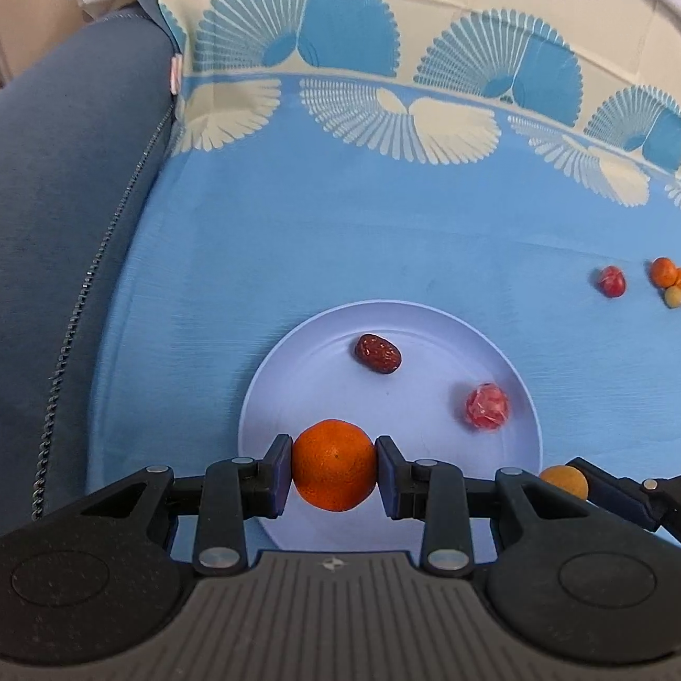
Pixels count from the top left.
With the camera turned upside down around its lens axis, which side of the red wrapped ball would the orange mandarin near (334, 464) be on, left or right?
right
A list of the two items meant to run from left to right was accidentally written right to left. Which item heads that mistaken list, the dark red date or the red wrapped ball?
the red wrapped ball
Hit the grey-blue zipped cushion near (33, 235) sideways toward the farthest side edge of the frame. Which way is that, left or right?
right
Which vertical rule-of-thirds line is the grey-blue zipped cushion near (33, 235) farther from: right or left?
right
